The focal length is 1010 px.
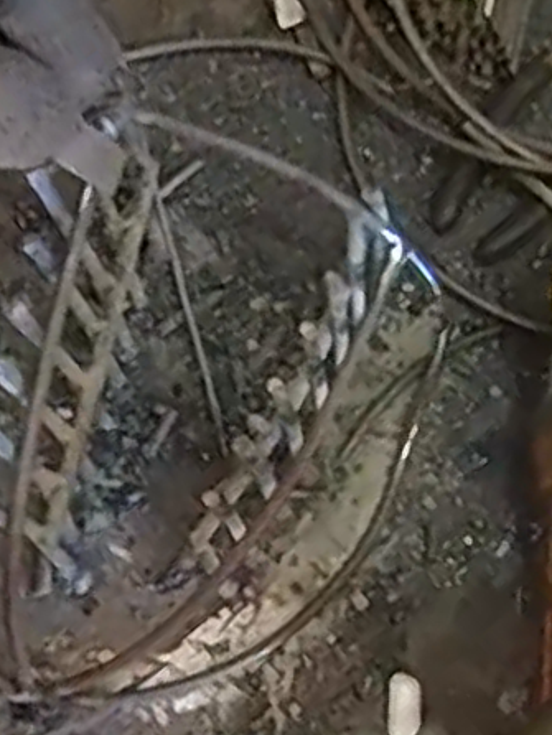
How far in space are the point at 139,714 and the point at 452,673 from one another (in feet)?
0.387

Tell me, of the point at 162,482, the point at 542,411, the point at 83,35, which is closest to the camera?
the point at 83,35

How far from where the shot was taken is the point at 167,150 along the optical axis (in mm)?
445

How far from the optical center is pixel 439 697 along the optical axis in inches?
14.63

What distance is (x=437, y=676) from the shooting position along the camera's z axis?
0.374 meters

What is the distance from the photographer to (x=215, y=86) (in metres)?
0.464

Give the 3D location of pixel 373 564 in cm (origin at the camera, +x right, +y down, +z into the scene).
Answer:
(3.8, 7.7, 39.1)

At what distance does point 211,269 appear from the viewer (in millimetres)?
433

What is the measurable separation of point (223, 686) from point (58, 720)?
0.061 m

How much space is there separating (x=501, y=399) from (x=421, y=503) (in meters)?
0.056

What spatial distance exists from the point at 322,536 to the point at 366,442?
0.042 metres

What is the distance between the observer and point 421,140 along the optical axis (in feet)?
1.476

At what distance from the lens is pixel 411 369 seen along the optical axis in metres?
0.417

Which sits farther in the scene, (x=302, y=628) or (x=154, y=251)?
(x=154, y=251)

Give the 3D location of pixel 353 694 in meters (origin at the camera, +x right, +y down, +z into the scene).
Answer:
(0.029, 0.123, 0.373)

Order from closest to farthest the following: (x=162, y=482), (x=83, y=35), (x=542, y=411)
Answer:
(x=83, y=35) < (x=542, y=411) < (x=162, y=482)

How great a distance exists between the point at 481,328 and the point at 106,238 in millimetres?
160

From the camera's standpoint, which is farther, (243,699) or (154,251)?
(154,251)

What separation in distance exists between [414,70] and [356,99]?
0.033m

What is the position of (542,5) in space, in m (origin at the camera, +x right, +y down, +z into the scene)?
(0.124, -0.167, 0.469)

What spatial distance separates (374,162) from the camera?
448 mm

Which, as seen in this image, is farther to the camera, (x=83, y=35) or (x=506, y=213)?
(x=506, y=213)

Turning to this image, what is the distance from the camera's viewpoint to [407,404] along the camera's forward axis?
1.348 feet
